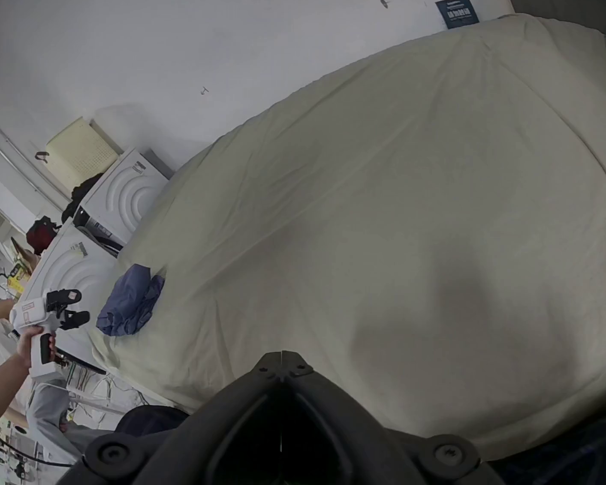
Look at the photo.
Tell me whether the spot at pixel 486,214 is closer to the camera than the spot at pixel 120,141.
yes
By what amount is the spot at pixel 359,159 deeper than the spot at pixel 435,296? Give it in cm.
16.3 centimeters
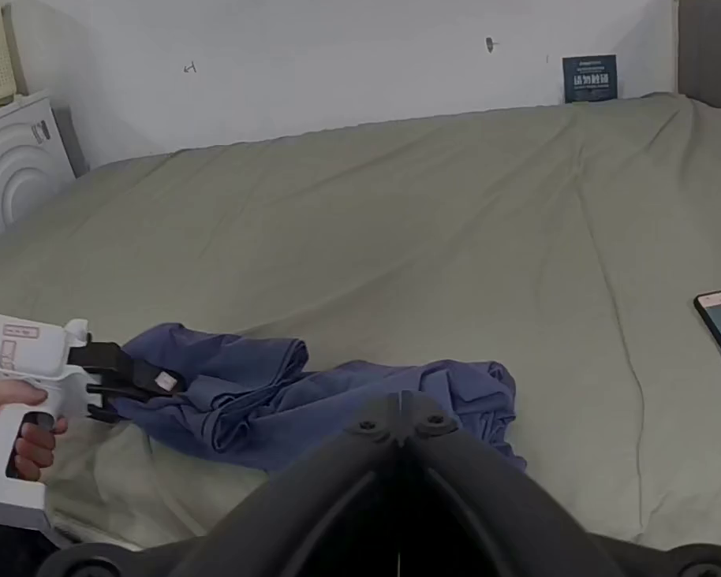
Tell me whether the spot at pixel 570,24 is closer to the camera than the spot at pixel 395,266.
no
By what amount is the spot at pixel 341,234 deeper than the spot at pixel 367,291? Give it in cm.
13.1 centimeters
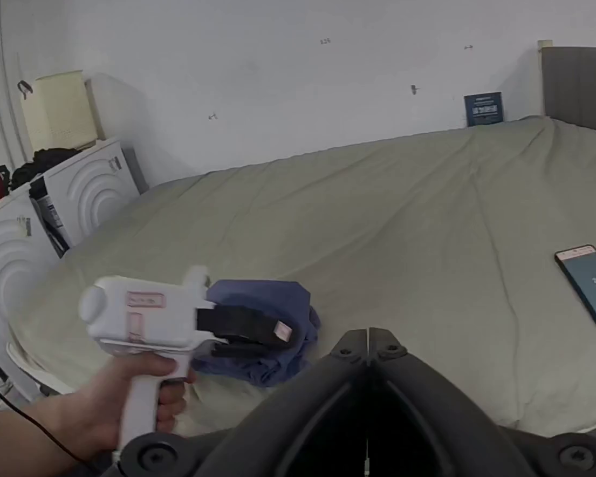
Tell me whether the spot at pixel 290,16 is closer to the camera than the spot at pixel 155,73.
yes
By what amount is the spot at pixel 240,12 deeper than the spot at pixel 374,237? Give it in cm.
56.7 centimeters
